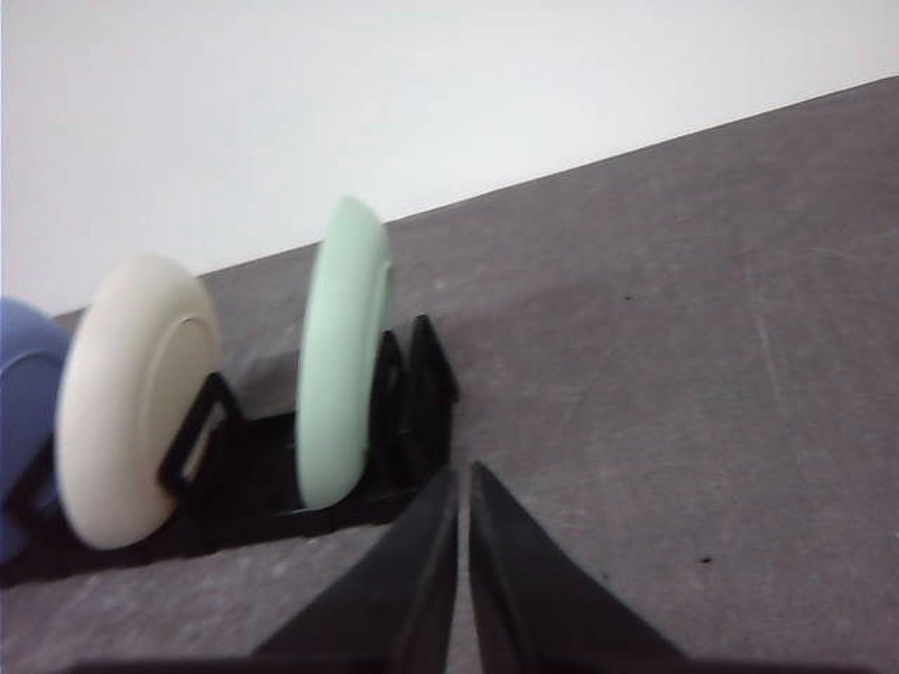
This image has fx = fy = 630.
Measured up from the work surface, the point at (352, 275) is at 168 millimetres.
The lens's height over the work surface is 314 millimetres.
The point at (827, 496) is 0 millimetres above the work surface.
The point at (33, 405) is 105 millimetres above the work surface.
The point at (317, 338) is 157 millimetres above the work surface.
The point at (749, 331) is 0 millimetres above the work surface.
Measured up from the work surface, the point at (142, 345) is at 152 millimetres.
